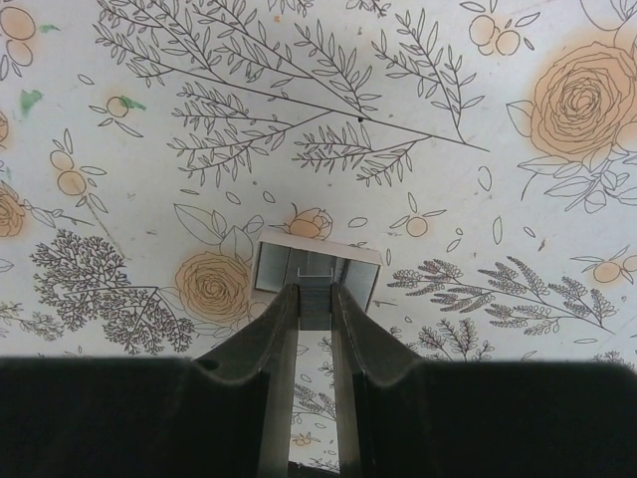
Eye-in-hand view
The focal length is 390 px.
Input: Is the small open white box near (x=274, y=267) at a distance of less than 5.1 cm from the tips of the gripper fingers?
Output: yes
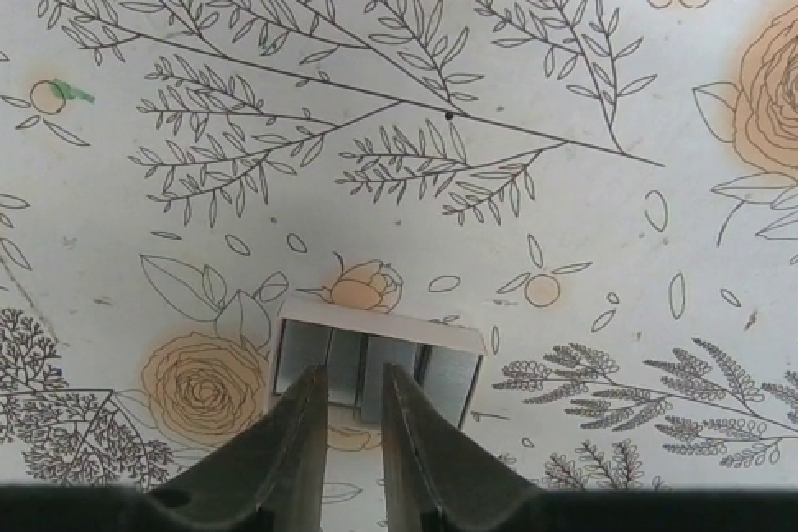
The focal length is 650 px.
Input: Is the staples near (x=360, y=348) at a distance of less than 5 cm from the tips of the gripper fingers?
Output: yes
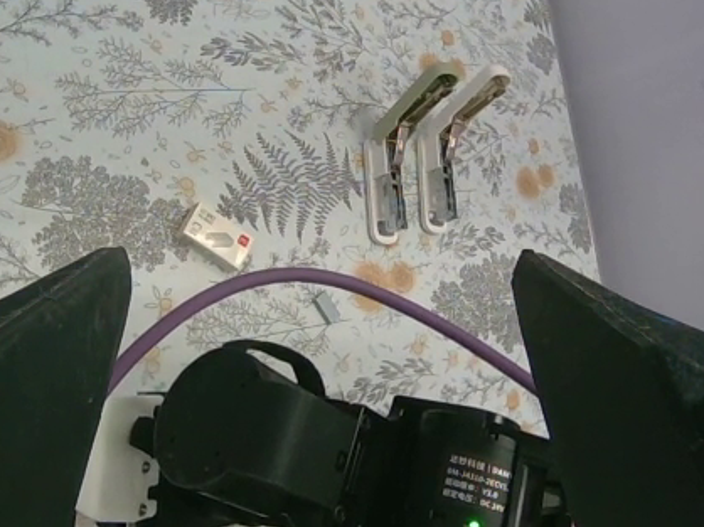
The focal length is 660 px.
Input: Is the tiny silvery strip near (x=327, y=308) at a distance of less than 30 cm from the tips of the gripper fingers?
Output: no
